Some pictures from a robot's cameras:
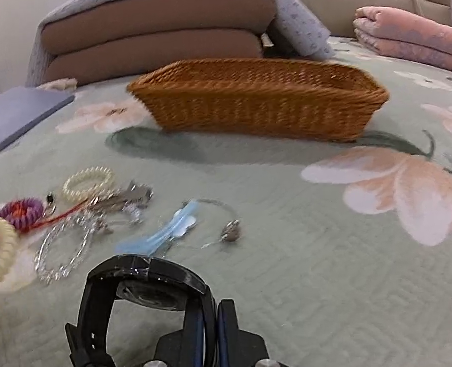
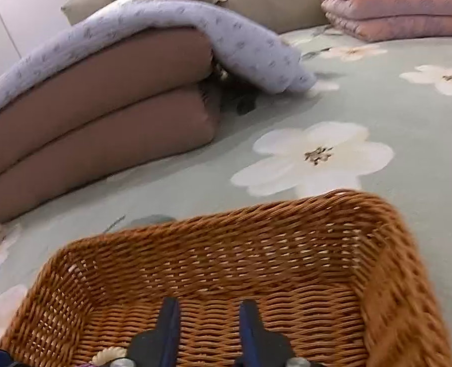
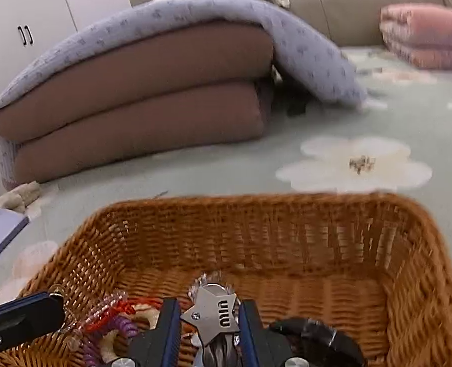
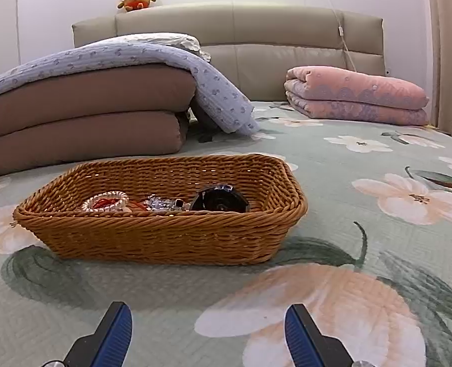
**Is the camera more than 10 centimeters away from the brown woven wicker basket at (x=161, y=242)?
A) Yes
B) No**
A

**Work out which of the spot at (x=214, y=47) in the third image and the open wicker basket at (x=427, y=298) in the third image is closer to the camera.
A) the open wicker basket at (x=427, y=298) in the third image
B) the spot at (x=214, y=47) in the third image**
A

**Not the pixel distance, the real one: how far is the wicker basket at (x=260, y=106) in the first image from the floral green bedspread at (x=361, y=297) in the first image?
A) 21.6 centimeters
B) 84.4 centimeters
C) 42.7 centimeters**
A

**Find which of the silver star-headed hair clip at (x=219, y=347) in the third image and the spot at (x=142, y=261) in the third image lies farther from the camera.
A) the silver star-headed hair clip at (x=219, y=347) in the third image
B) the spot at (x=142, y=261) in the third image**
B

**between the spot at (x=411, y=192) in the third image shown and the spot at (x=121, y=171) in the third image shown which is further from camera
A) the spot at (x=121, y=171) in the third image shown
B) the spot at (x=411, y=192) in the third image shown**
A

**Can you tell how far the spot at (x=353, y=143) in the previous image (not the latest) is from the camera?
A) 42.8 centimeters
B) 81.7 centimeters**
A

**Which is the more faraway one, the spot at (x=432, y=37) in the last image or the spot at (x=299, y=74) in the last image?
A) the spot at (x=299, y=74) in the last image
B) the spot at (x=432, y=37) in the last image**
B

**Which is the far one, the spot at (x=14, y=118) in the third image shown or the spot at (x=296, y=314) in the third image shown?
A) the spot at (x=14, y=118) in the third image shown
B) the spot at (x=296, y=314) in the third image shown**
A

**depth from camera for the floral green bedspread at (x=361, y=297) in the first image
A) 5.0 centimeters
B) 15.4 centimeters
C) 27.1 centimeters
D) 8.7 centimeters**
B

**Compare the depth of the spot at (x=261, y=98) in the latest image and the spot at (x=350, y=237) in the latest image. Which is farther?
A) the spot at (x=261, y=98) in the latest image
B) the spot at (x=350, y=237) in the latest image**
A

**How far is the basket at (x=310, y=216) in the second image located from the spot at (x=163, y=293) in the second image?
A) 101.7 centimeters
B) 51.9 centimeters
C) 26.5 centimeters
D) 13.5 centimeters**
D

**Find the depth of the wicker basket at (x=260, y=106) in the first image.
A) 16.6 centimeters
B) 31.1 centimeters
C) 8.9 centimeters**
B

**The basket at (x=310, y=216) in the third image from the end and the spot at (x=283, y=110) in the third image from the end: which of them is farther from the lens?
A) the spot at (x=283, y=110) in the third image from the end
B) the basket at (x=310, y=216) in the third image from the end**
A

